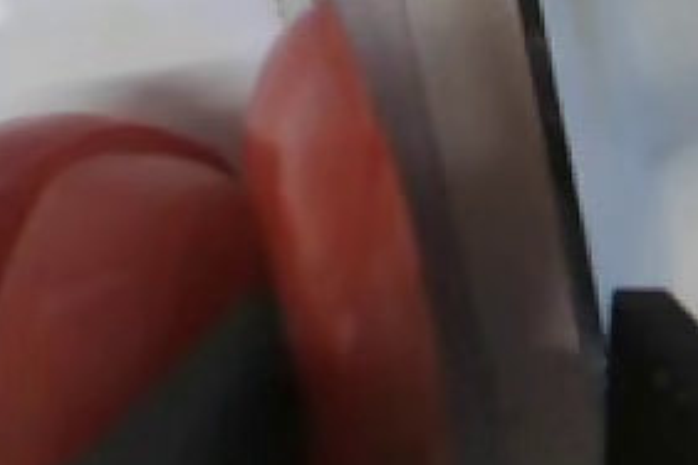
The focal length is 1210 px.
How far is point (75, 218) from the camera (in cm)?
12.7
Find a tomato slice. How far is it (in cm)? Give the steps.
Pixel: (323, 174)
Edge pixels: (306, 391), (435, 371)
Size in the image = √((435 − 306)² + (391 − 371)²) = 131 px
Physical size ≈ 1.2 cm
Distance from the camera = focal length × physical size / size in the image = 1210 × 1.2 / 131 = 11.1 cm
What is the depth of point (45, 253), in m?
0.12
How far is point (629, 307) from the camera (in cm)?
11.2
